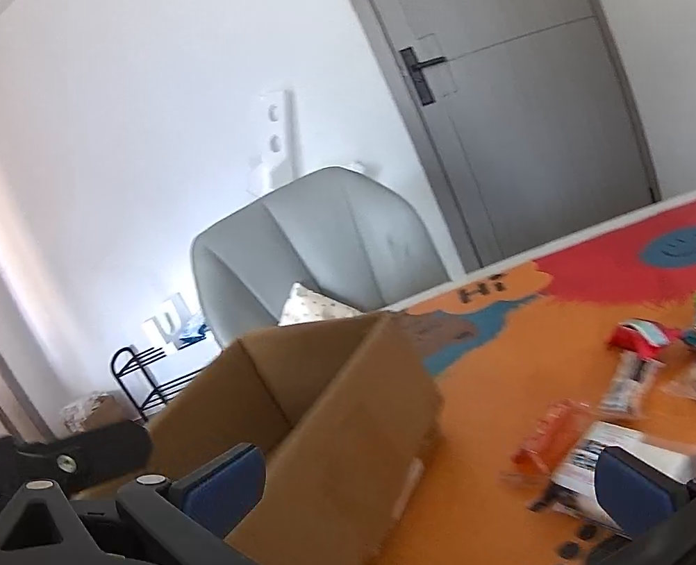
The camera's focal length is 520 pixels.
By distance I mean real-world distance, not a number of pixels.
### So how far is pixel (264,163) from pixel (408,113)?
I get 57.9 cm.

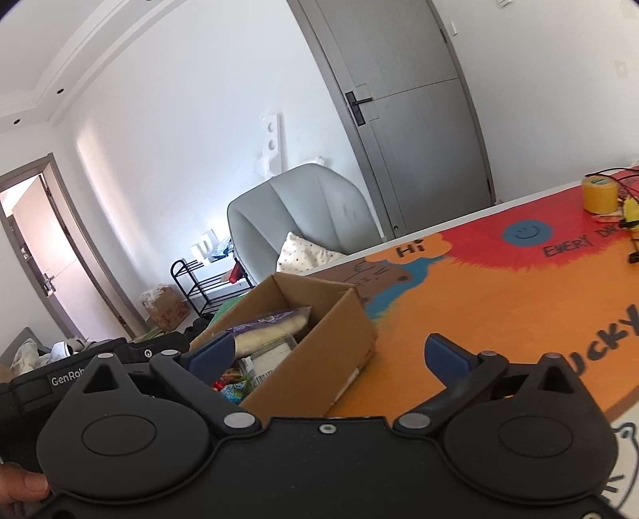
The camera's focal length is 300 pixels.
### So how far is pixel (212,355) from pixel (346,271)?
I get 46.8 cm.

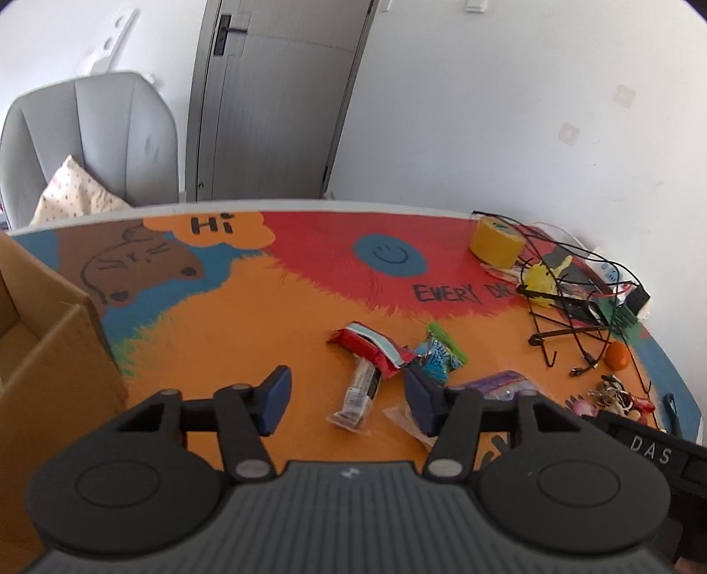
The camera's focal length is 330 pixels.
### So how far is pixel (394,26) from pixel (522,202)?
I get 114.2 cm.

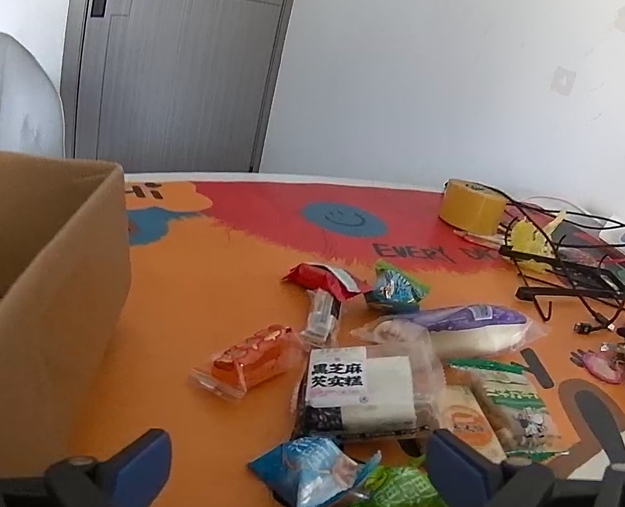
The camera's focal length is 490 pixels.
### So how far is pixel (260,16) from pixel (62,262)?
I get 198.0 cm.

